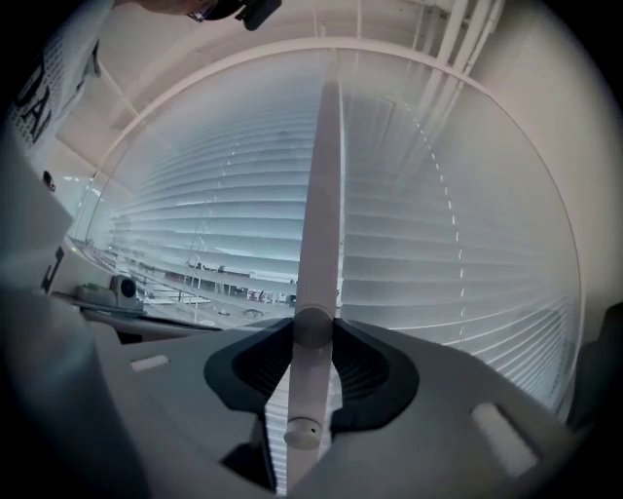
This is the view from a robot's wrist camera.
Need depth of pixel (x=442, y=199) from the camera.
I'd estimate 150 millimetres.
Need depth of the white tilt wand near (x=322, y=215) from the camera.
I'd estimate 117 millimetres.
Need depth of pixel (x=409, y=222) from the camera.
I'd estimate 146 millimetres.
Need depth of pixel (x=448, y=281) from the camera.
I'd estimate 124 millimetres.
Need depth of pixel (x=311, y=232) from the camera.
I'd estimate 115 millimetres.
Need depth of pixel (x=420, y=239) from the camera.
I'd estimate 139 millimetres.
